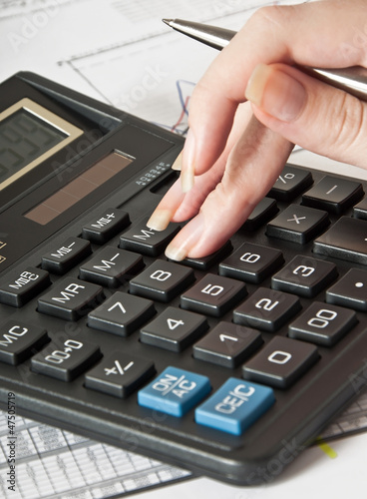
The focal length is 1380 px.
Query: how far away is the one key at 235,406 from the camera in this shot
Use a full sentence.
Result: The distance between the lens and the one key at 235,406 is 287mm.
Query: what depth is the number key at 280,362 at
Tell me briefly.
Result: The number key at 280,362 sits 298mm from the camera.
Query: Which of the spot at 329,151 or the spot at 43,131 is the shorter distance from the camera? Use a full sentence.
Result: In this photo, of the spot at 329,151 and the spot at 43,131, the one closer to the camera is the spot at 329,151.
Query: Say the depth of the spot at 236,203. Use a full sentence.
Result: From the look of it, the spot at 236,203 is 351mm from the camera.
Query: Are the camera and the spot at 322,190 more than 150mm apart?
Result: Yes
